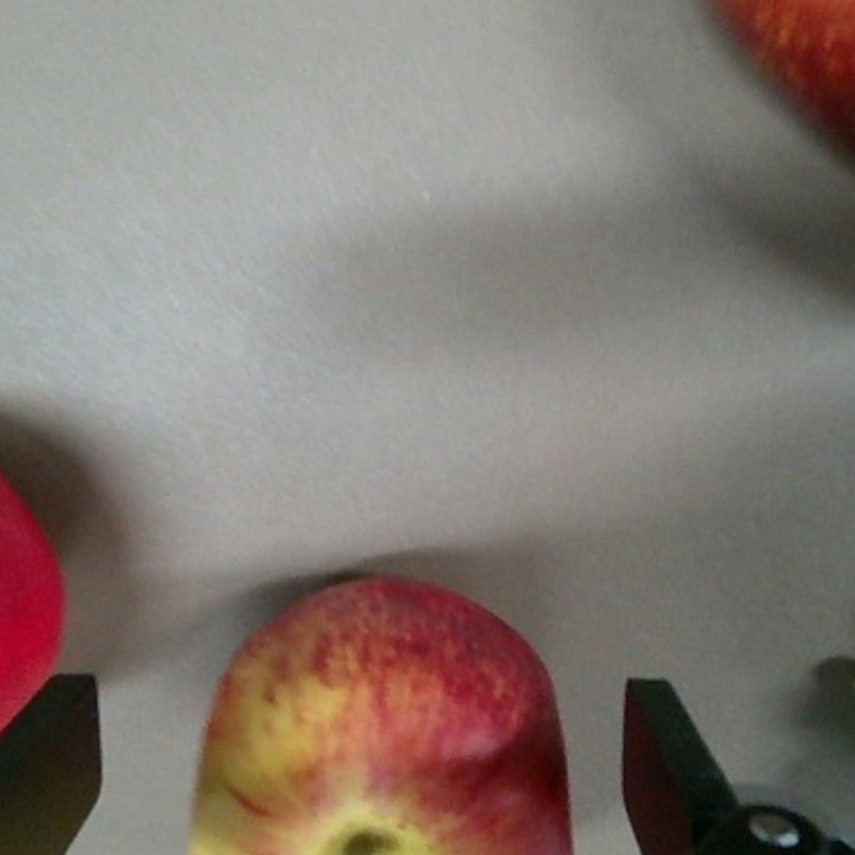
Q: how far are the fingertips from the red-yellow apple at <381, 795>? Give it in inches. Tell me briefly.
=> roughly 1.1 in
